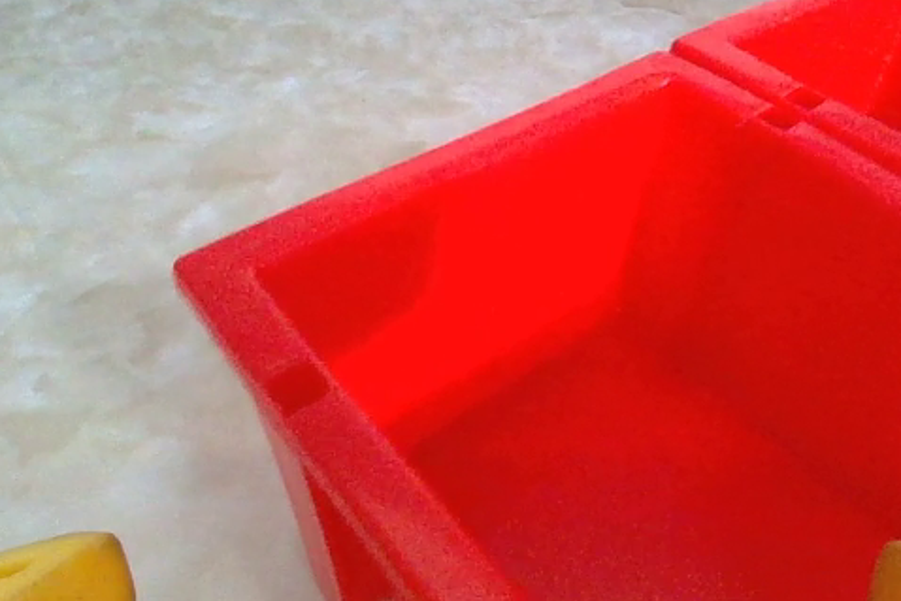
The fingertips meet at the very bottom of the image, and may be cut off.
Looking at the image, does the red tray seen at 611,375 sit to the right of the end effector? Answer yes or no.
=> Yes.
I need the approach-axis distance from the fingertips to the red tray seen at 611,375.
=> 103 mm forward.
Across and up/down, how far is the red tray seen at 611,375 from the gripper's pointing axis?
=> 30 mm right, 33 mm down.
